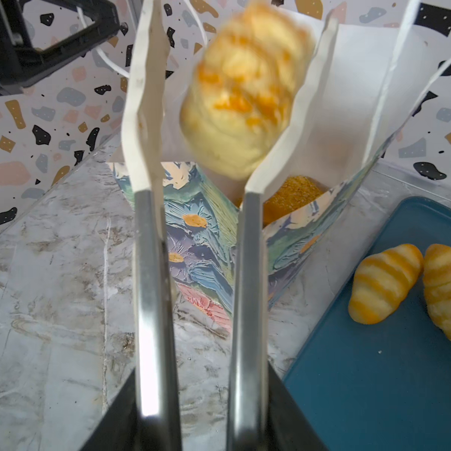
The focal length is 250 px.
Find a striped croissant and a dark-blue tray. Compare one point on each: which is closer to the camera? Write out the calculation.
Striped croissant: at (387, 273), depth ≈ 32.2 cm
Dark-blue tray: at (387, 389), depth ≈ 29.1 cm
Compare the depths: 29.1 < 32.2
Closer to the camera: dark-blue tray
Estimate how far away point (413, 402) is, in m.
0.283
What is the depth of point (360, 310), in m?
0.317
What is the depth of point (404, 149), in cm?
44.3
